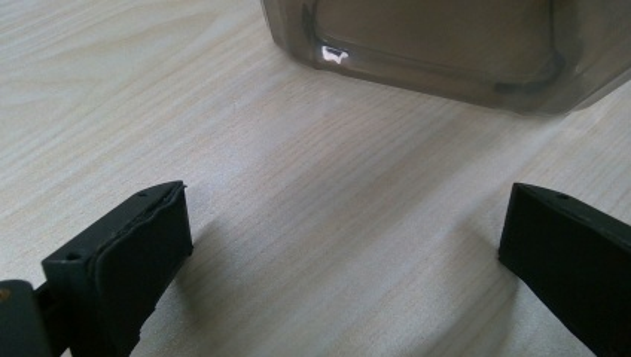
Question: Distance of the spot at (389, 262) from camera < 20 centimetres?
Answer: yes

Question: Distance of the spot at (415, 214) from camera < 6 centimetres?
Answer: no

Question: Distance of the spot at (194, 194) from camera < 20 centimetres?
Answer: yes

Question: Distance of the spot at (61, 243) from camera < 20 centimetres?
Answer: yes

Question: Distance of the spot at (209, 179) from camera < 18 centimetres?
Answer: yes

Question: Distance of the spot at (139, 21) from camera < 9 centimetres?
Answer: no

